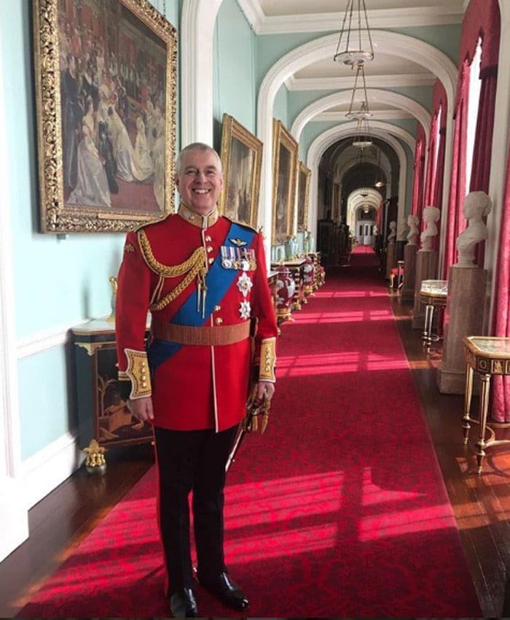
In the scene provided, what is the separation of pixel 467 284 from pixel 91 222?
12.3ft

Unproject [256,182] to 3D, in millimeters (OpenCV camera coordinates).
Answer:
(29, -2053, 9070)

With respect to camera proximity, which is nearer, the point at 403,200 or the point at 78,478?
the point at 78,478

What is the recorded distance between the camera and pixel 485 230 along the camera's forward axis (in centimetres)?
565

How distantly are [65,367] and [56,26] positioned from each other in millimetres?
2214

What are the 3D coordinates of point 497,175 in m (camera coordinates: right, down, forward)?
(2.37, -1.31, 5.48)

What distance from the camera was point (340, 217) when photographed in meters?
34.1

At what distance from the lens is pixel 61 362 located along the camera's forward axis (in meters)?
3.91

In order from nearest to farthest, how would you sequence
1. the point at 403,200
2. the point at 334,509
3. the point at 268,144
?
the point at 334,509, the point at 268,144, the point at 403,200

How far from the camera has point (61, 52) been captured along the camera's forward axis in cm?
360

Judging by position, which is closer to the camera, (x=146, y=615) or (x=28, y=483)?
(x=146, y=615)

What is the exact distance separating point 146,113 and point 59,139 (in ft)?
4.89

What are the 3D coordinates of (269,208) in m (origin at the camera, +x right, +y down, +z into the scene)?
(0.27, -1.94, 10.83)

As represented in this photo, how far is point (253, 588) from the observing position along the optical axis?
8.70 ft

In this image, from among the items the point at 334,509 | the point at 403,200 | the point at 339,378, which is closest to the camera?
the point at 334,509

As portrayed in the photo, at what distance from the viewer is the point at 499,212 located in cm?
530

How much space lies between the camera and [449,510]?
11.4 feet

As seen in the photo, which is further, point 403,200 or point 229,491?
point 403,200

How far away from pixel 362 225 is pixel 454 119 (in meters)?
57.1

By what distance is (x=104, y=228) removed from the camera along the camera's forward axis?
14.0 ft

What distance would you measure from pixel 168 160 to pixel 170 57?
979 millimetres

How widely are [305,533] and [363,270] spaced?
2228cm

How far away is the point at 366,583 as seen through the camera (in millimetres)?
2691
